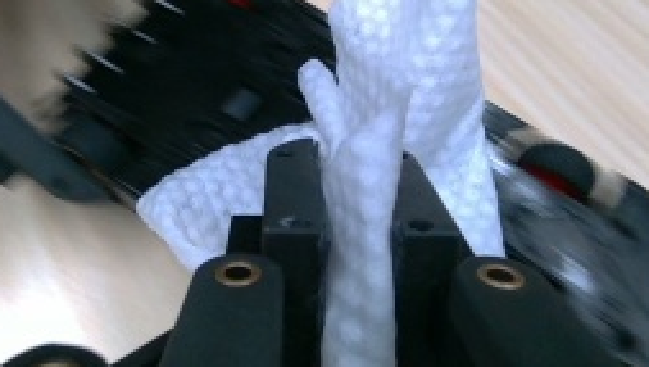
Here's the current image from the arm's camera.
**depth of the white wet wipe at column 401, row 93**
~91 millimetres.

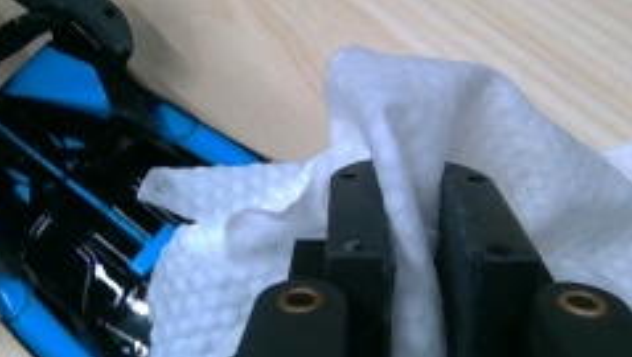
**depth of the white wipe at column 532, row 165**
~102 millimetres.

